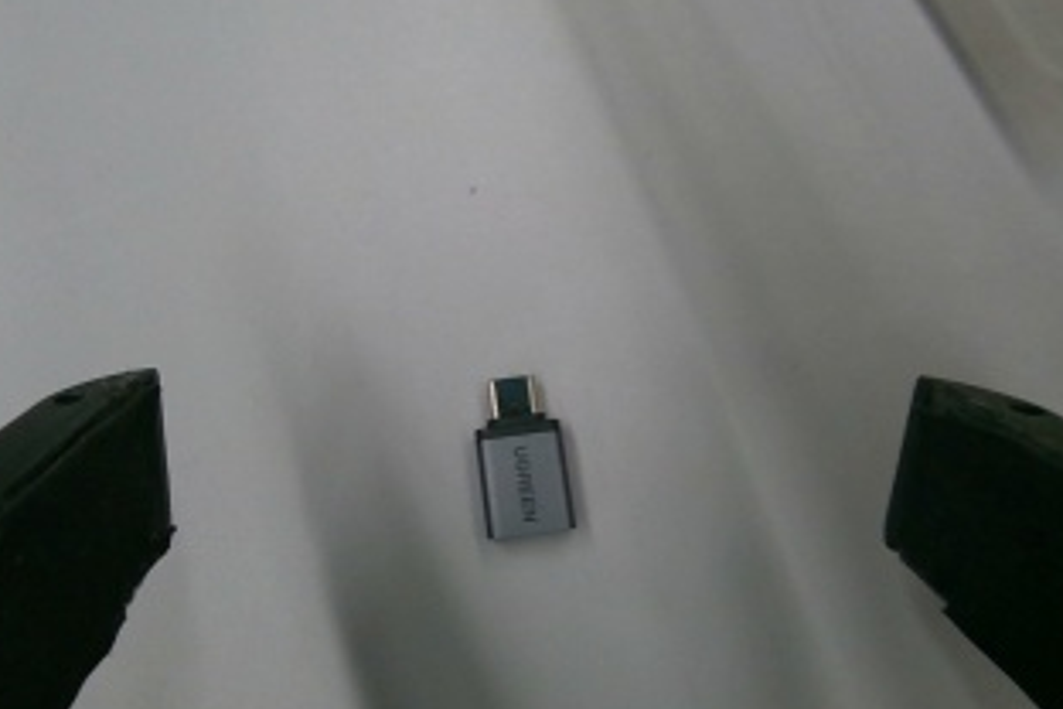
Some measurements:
What does the adapter measure lengthwise?
1) 7.8 centimeters
2) 3.7 centimeters
3) 2.6 centimeters
4) 5.4 centimeters
3

I'm curious how wide the adapter is.
1.4 centimeters

Along the viewing direction, how far away is the adapter?
1) 21.0 centimeters
2) 12.4 centimeters
2

